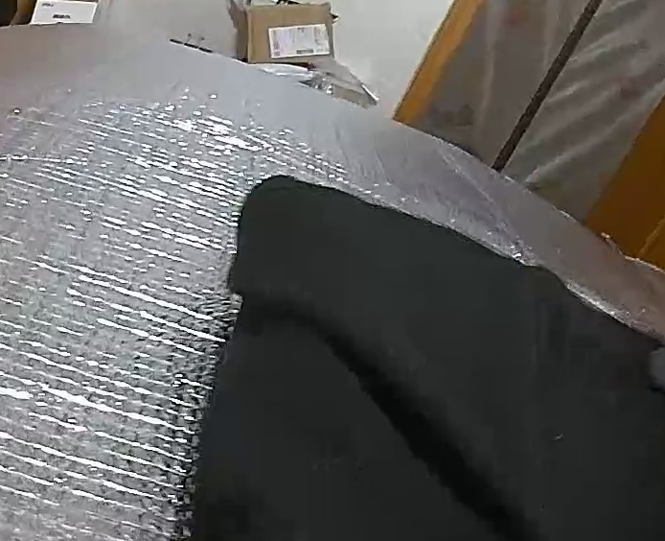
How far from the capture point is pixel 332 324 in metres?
0.19

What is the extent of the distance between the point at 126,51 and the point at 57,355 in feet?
1.36

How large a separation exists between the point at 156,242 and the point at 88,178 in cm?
5.5

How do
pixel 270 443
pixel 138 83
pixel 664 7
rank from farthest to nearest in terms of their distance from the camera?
1. pixel 664 7
2. pixel 138 83
3. pixel 270 443

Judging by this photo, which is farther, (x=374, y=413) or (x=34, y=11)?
(x=34, y=11)

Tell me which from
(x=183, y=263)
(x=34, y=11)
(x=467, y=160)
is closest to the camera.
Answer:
(x=183, y=263)

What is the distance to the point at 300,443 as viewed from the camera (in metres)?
0.15

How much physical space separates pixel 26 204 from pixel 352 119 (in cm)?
40.2

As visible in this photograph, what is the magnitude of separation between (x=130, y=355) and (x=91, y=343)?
0.041ft

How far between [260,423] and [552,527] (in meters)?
0.09

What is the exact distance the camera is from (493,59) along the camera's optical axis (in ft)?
5.61

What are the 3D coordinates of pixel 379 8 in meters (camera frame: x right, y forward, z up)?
(0.130, 1.383, 0.670)

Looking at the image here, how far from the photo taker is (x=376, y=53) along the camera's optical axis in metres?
1.44

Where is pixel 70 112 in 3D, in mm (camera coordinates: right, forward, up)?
(-145, 307, 97)

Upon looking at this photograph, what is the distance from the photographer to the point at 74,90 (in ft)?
1.12

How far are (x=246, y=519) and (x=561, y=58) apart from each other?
1.91 meters

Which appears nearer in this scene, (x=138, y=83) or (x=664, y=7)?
(x=138, y=83)

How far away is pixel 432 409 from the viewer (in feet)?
0.56

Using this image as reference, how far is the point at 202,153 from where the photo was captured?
1.056 feet

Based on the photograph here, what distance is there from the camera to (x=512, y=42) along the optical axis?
1.68m

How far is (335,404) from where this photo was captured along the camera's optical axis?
0.16m

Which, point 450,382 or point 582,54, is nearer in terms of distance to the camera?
point 450,382

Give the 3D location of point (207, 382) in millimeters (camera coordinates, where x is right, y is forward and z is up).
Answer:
(-37, 171, -33)
